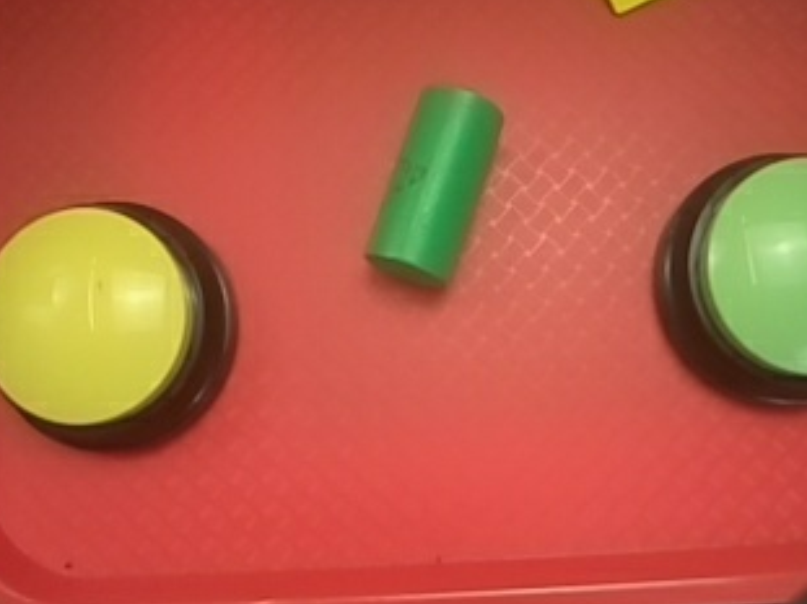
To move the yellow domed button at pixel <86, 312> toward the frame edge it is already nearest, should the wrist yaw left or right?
Right
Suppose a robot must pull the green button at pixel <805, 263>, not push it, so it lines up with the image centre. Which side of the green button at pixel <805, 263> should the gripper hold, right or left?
Left
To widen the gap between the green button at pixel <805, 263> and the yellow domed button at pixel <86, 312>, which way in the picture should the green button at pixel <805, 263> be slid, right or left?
Right
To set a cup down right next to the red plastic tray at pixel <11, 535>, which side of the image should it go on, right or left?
Left
